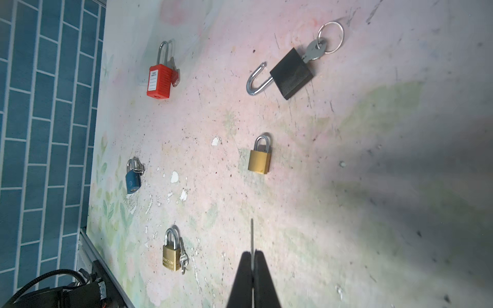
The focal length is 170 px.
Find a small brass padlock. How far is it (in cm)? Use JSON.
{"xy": [259, 163], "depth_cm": 16.8}
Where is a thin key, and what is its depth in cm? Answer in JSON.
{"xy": [314, 53], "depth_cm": 14.5}
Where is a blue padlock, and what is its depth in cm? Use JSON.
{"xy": [134, 166], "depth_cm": 34.5}
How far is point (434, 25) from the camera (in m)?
0.108
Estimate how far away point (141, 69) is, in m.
0.365
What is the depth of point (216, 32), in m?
0.229
